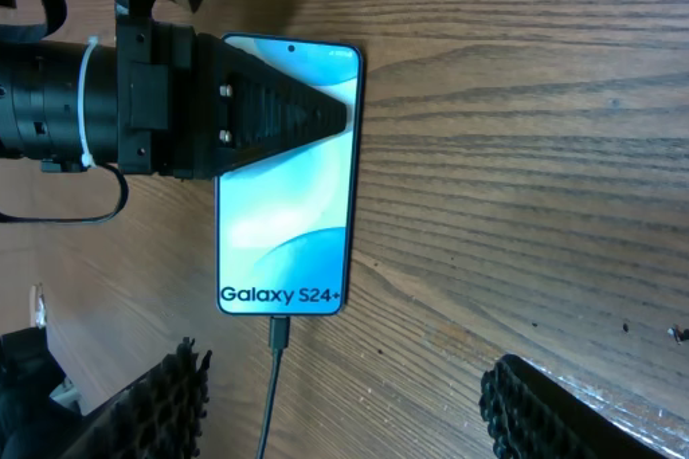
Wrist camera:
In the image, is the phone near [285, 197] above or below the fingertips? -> Above
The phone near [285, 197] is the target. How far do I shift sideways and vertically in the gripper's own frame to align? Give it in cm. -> 4.1 cm left, 2.2 cm down
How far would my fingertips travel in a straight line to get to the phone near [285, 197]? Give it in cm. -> About 16.1 cm
